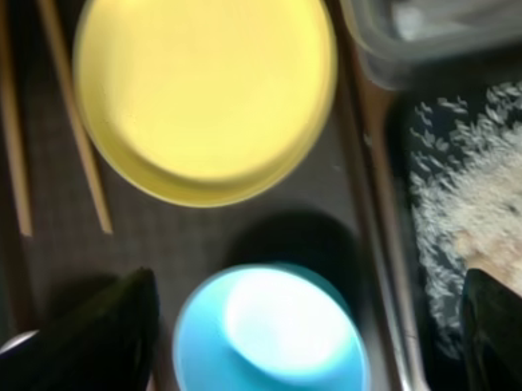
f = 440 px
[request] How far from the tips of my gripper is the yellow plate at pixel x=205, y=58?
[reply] Approx. 24.1 cm.
